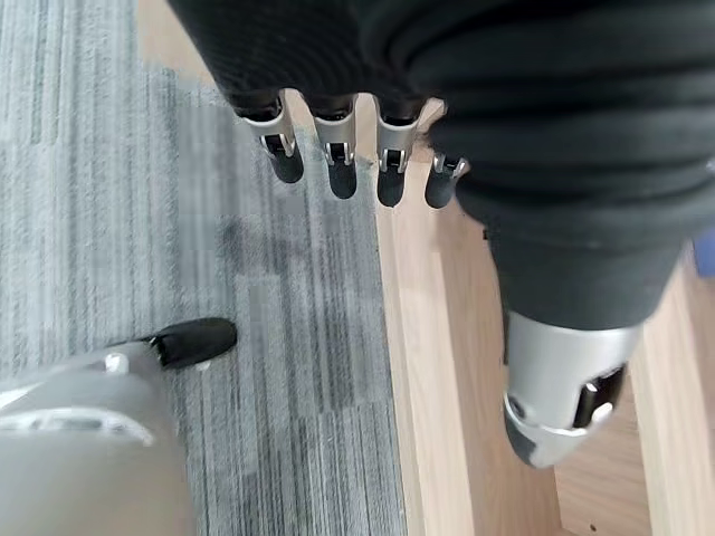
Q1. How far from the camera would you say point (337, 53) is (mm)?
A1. 62 millimeters

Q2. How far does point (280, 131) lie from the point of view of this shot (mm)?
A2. 137 millimeters

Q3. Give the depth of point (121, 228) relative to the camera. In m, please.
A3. 0.524 meters

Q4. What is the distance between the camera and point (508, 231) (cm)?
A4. 6.0 centimeters

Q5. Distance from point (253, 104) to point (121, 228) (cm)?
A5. 53.2 centimeters

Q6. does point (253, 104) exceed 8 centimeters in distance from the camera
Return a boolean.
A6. True

